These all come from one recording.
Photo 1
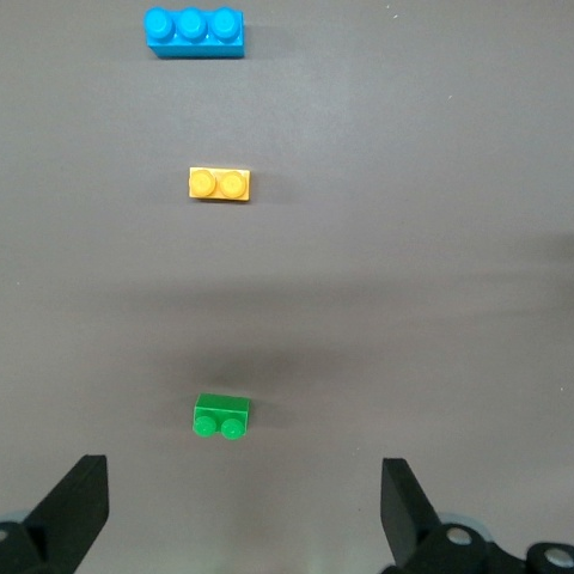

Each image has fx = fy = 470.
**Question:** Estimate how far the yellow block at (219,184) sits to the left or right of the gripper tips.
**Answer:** For the yellow block at (219,184): 4.9 cm to the left.

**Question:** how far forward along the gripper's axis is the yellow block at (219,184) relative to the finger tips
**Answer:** Close to 33.1 cm.

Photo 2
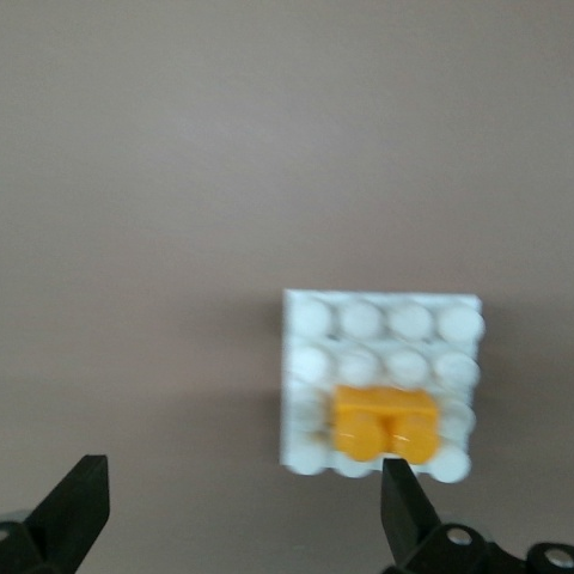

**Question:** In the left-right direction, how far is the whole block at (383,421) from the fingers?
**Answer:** Around 7.5 cm to the right.

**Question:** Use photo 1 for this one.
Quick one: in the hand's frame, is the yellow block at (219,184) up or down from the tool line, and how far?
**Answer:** Estimate: 14.5 cm up.

